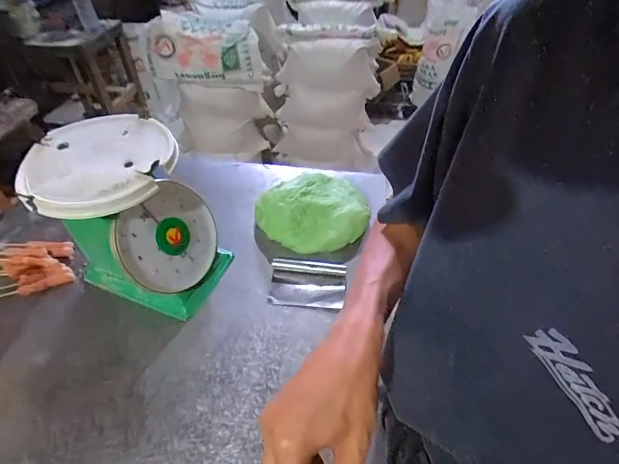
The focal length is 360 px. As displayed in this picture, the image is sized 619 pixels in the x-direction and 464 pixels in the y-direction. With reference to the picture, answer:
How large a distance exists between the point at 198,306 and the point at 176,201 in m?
0.199

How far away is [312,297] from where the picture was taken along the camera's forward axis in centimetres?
69.7

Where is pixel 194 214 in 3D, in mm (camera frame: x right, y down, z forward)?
(-220, -34, 694)

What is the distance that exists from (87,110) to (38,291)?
162.4 centimetres

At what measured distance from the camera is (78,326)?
25.39 inches

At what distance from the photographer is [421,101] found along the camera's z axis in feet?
8.794

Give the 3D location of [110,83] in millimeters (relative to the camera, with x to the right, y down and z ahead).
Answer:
(-999, -742, 1815)

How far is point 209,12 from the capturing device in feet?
4.468

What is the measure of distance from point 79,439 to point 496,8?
2.286 feet

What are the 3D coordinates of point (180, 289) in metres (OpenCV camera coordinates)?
(-0.235, 0.104, 0.657)

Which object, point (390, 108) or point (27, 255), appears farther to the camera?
point (390, 108)

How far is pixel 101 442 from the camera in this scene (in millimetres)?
522

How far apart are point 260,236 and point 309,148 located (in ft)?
3.336

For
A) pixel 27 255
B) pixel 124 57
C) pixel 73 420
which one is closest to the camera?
pixel 73 420

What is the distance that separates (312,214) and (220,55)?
891 millimetres

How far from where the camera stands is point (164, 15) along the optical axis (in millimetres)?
1175

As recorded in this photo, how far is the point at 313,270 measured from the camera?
2.418 feet

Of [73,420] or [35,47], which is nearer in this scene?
[73,420]

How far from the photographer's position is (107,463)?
50.6cm

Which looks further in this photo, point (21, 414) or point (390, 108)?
point (390, 108)

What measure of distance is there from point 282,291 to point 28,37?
62.20 inches

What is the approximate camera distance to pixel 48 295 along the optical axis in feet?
2.230

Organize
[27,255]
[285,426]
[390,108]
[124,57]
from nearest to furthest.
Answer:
[285,426] < [27,255] < [124,57] < [390,108]
